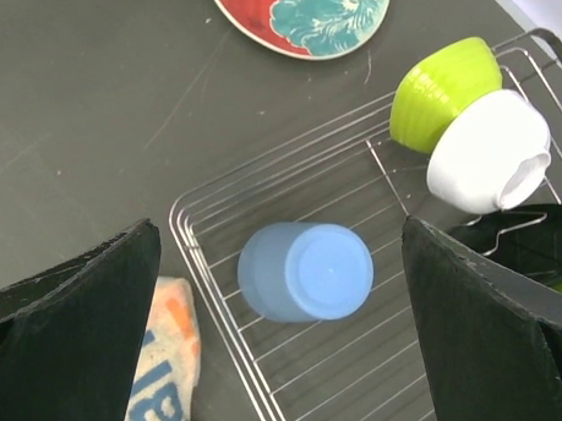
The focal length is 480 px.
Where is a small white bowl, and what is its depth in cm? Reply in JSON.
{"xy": [490, 160], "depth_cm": 36.5}
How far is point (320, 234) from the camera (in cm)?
31.1
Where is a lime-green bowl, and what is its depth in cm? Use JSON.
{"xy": [459, 74], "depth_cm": 38.0}
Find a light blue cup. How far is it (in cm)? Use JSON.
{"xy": [301, 271], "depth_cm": 30.3}
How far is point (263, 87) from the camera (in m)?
0.50
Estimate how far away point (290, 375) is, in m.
0.43
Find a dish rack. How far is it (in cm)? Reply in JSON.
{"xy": [334, 386], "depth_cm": 43.9}
